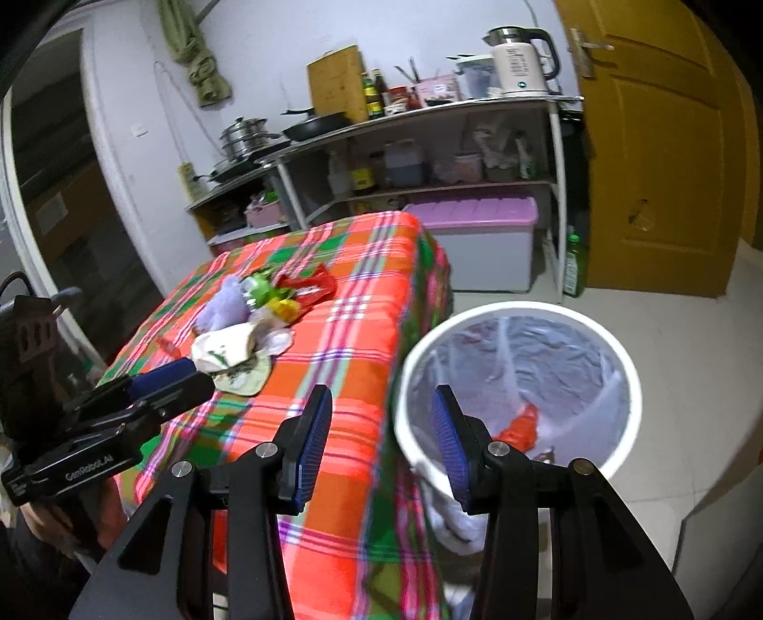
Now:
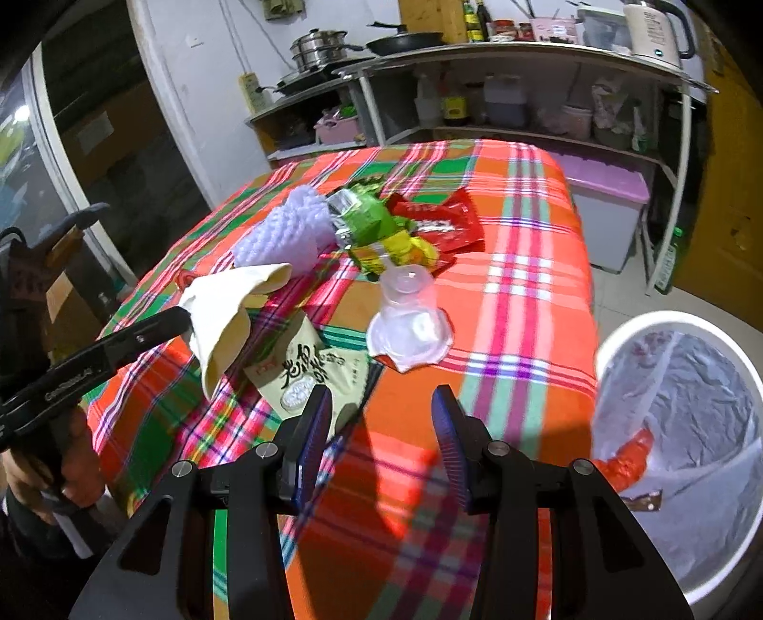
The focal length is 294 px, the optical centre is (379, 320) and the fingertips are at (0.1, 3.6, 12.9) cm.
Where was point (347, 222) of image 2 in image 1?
[252, 297]
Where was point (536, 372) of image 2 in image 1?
[344, 354]
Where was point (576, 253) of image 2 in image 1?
[393, 286]
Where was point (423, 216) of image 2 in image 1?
[300, 285]
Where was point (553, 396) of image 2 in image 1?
[353, 364]
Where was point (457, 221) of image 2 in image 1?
[321, 284]
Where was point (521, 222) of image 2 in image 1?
[361, 276]
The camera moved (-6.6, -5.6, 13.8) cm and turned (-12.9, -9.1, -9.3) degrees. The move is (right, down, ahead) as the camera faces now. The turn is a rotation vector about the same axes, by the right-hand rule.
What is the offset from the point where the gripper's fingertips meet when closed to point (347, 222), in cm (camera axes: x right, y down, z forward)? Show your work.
Same point in image 1: (252, 297)
Lens distortion: too large to triangulate
Estimated depth ≈ 20.0 cm
Right of the camera ≈ -2.3 cm
Down from the camera ≈ -7.0 cm
Offset = (right, down, depth) - fingertips = (-2.3, -7.0, 20.0) - (0.1, 3.6, 12.9) = (-2.4, -10.6, 7.1) cm
Between the fingers? no
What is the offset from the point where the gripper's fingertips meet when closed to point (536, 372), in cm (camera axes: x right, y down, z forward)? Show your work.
Same point in image 1: (344, 354)
Lens distortion: too large to triangulate
Estimated depth ≈ 12.9 cm
Right of the camera ≈ 7.7 cm
Down from the camera ≈ 2.6 cm
Offset = (right, down, depth) - fingertips = (7.7, 2.6, 12.9) - (0.1, 3.6, 12.9) = (7.6, -1.0, 0.0) cm
Between the fingers? no
